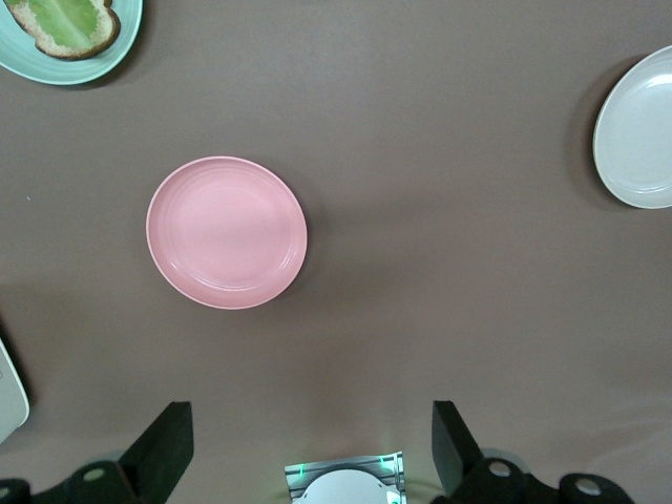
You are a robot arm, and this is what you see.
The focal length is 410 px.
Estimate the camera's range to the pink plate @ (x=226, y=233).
52.9cm
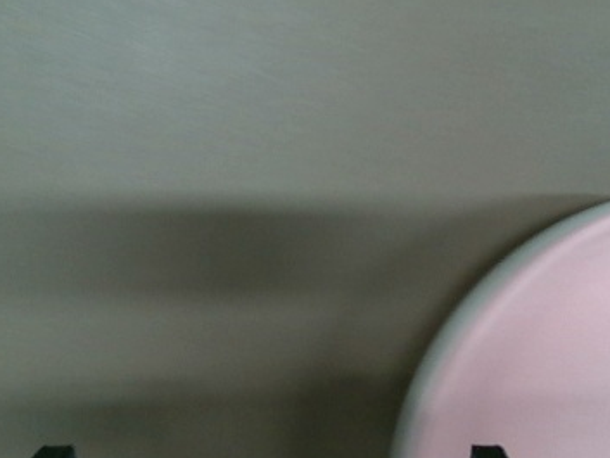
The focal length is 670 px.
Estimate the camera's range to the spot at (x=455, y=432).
23.0cm
